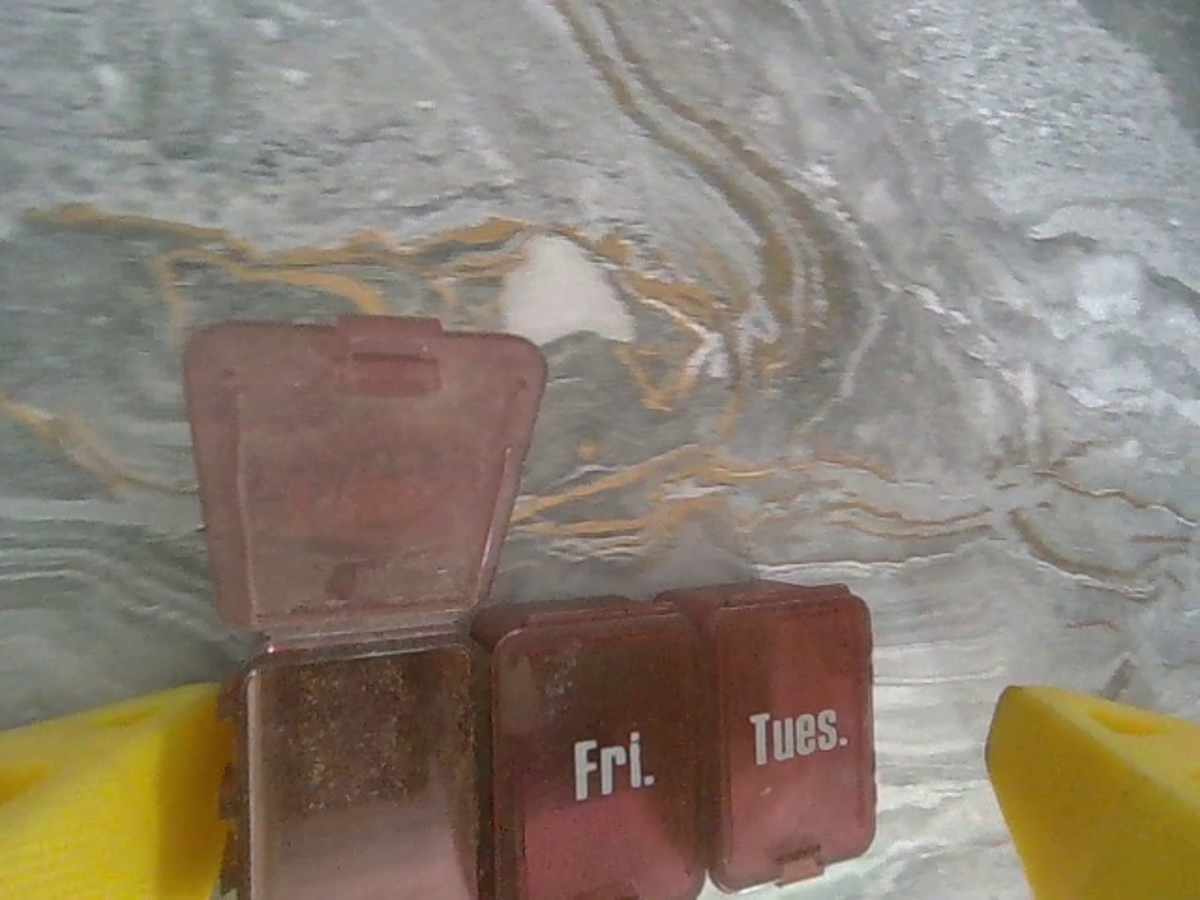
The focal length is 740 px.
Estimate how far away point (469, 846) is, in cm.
8.1
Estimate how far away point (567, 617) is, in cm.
9.1
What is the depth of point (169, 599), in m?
0.093
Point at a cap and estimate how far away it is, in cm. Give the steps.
Location: (360, 441)
Opposite edges: (361, 316), (376, 626)
Span in pixels = √((376 − 361)² + (626 − 316)²) = 310 px
True span ≈ 3.2 cm
Depth = focal length × true span ÷ span in pixels = 740 × 3.2 ÷ 310 = 7.6 cm
